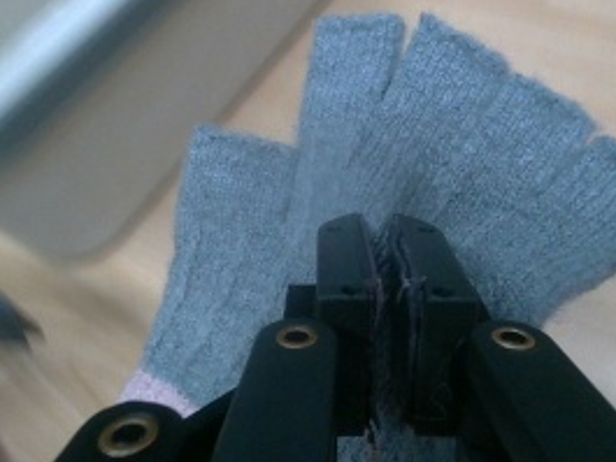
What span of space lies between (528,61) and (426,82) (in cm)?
18.2

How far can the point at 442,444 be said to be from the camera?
0.085 m

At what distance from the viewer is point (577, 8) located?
26.2cm

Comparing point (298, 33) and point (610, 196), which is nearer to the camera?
point (610, 196)

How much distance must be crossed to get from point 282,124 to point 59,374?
153 mm

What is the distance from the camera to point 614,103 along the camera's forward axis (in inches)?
8.95

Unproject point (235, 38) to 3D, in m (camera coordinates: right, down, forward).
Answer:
(-0.034, -0.092, 0.243)

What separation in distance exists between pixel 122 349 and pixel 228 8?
0.515 ft

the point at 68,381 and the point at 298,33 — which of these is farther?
the point at 298,33

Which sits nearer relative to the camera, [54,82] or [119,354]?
[54,82]

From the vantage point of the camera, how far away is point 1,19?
0.322 meters

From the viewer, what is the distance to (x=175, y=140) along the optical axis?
239mm

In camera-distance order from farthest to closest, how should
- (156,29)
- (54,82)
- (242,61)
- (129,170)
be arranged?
1. (242,61)
2. (129,170)
3. (156,29)
4. (54,82)

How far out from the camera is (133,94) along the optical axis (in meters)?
0.205

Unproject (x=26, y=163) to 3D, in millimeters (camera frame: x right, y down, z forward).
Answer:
(-98, -24, 180)

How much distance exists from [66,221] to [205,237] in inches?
4.69

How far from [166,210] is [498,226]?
0.591 ft

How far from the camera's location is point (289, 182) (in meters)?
0.111

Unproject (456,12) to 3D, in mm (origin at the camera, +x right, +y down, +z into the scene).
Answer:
(82, -121, 277)

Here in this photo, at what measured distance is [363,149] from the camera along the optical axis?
0.331 feet

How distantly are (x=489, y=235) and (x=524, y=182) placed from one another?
1.3 cm

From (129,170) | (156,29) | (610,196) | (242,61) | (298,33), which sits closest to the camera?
(610,196)

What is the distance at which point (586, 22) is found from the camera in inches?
10.08
